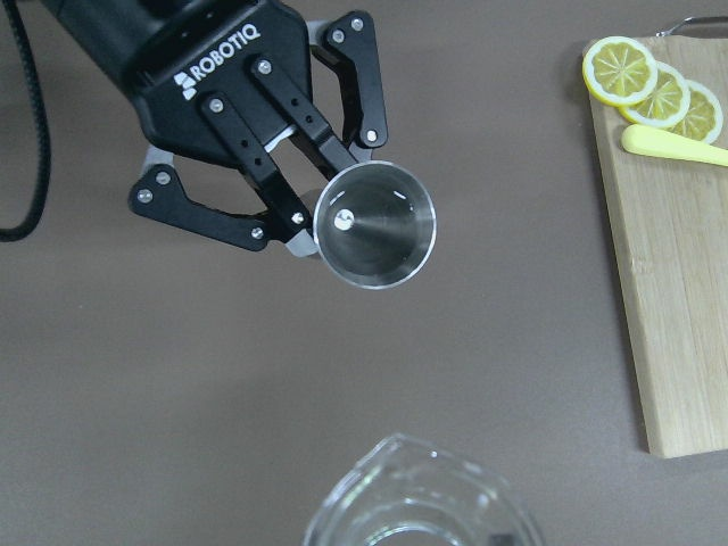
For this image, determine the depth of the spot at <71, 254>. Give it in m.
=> 0.379 metres
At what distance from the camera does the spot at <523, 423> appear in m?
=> 0.396 metres
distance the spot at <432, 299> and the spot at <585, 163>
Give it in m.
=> 0.169 metres
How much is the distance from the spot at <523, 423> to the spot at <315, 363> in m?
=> 0.163 metres
